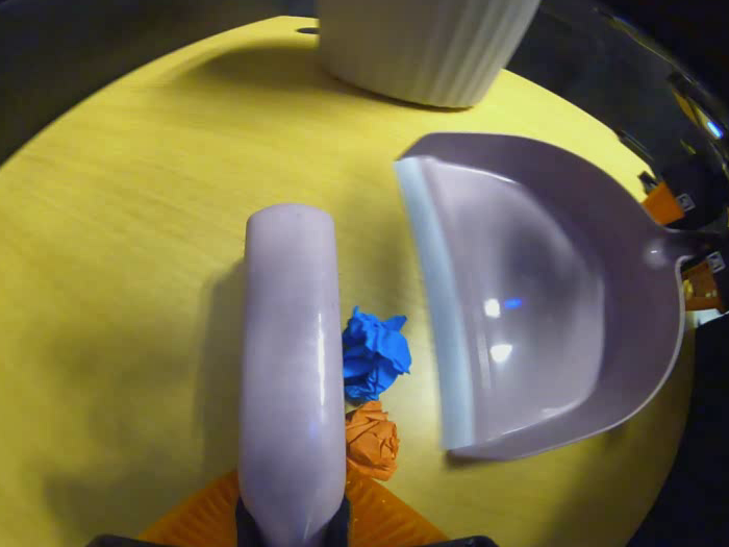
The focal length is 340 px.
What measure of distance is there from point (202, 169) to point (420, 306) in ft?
0.553

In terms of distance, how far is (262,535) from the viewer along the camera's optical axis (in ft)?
0.244

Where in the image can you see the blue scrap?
(374, 352)

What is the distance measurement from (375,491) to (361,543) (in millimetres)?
35

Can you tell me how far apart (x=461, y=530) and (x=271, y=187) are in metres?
0.256

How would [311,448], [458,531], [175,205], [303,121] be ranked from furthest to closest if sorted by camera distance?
[303,121], [175,205], [458,531], [311,448]

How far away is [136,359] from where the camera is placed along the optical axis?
13.1cm

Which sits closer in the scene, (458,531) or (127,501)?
(127,501)

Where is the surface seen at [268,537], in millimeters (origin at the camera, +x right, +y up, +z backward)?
(-26, -98, -74)

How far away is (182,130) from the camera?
0.210 m

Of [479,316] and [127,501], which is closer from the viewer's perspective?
[127,501]

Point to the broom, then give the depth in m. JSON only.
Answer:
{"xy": [292, 355], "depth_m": 0.109}

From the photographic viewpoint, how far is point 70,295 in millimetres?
137

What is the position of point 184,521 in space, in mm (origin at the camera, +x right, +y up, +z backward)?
(-53, -89, -66)

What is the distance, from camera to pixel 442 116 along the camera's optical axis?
0.279 metres

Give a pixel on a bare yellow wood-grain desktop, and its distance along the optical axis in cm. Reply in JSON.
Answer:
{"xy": [91, 282], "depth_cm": 14.4}

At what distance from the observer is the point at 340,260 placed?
0.182 meters

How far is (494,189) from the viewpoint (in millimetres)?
231

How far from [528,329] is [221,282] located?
0.177 meters

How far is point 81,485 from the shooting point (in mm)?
90
